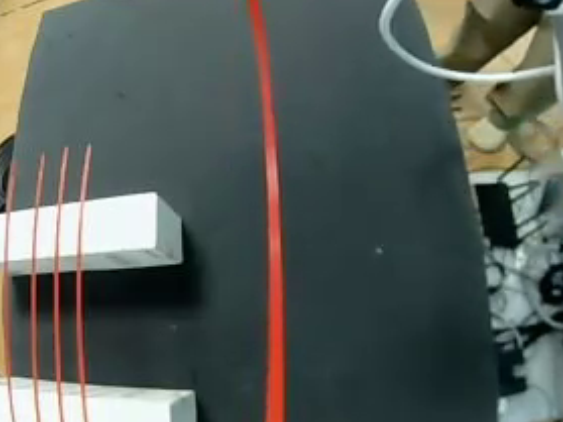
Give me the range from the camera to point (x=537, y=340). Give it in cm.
Looks like 106.3 centimetres.
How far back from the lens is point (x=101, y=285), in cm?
It's about 53.8 centimetres away.
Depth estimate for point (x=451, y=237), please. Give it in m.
Roughly 0.540 metres.
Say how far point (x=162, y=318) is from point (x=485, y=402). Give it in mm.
About 442 millimetres, straight-line.
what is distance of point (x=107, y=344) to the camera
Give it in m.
Close to 0.516 metres.
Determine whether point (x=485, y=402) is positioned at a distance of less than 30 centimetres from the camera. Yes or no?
no
